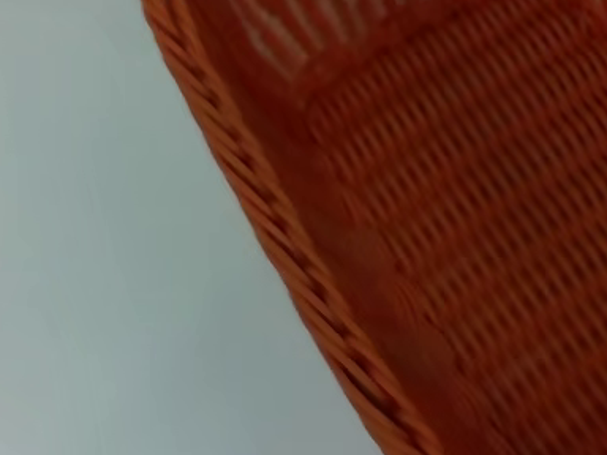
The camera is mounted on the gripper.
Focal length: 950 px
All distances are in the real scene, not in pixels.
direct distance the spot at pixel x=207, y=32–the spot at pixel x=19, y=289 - 5.1 inches.
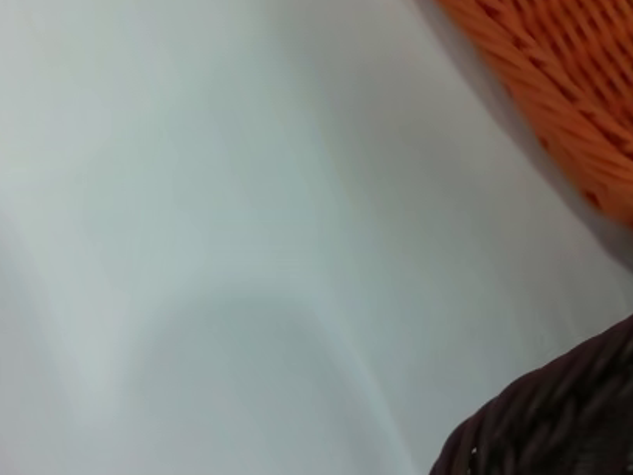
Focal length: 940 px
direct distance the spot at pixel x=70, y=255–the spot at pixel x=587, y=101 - 7.2 inches.
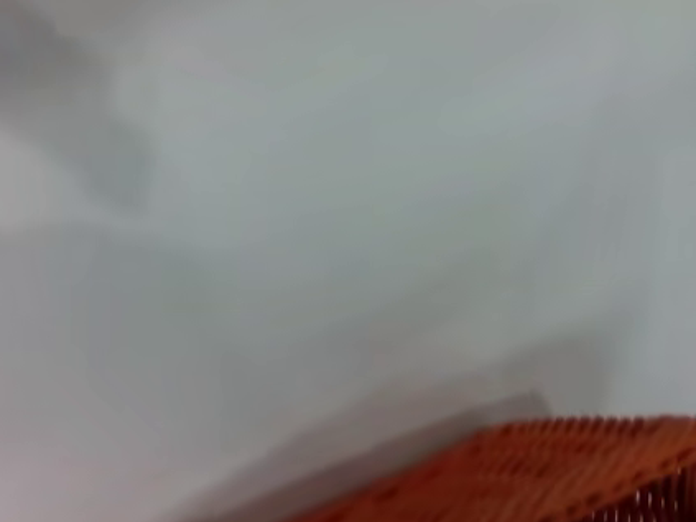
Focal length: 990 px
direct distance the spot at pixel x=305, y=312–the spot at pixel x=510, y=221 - 4.2 inches.
